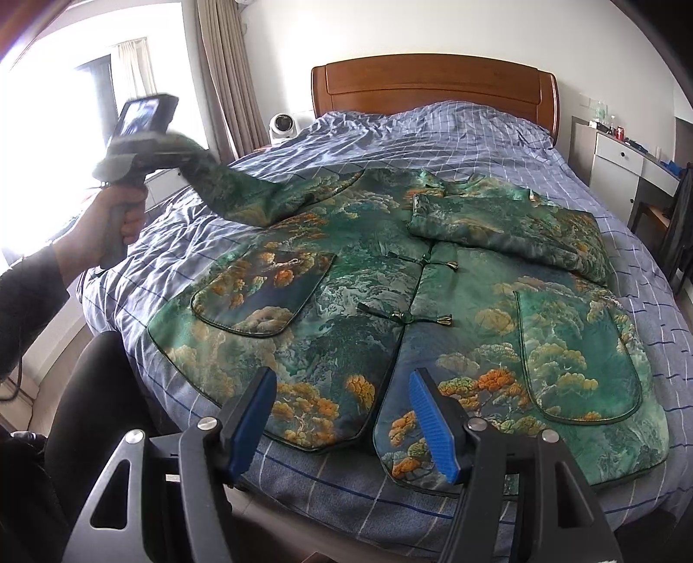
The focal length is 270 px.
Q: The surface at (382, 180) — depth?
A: about 510 mm
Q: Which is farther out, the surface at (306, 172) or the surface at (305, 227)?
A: the surface at (306, 172)
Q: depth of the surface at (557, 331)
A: about 172 mm
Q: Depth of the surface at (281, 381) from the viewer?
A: about 202 mm
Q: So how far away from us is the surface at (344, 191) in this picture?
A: about 475 mm
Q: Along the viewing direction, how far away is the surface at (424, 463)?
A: about 130 mm
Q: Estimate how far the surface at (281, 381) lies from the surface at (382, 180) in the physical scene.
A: about 457 mm
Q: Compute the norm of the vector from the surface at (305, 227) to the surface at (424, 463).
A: about 348 mm
